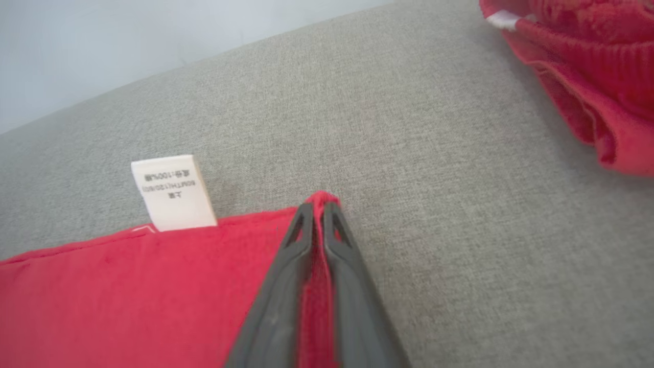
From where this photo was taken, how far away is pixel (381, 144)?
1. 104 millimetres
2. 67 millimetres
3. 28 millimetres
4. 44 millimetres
1
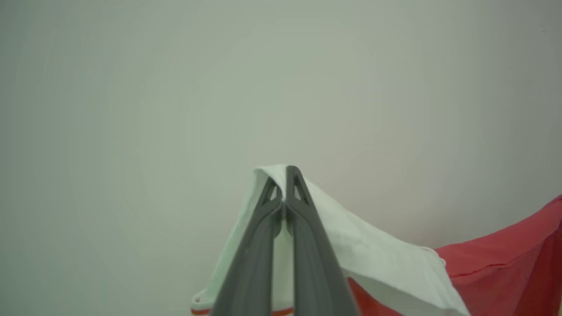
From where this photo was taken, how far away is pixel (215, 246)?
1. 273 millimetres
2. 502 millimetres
1
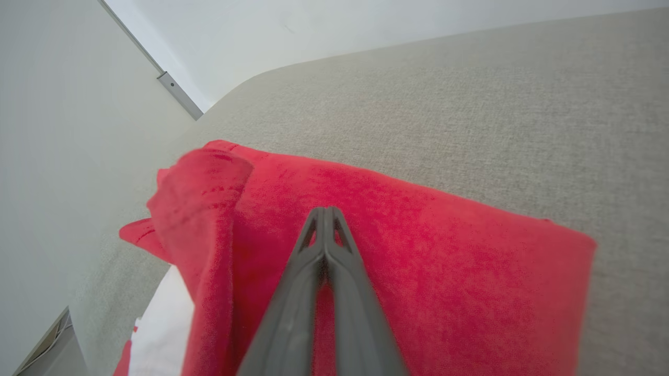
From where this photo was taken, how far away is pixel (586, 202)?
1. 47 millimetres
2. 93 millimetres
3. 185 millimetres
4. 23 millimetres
2
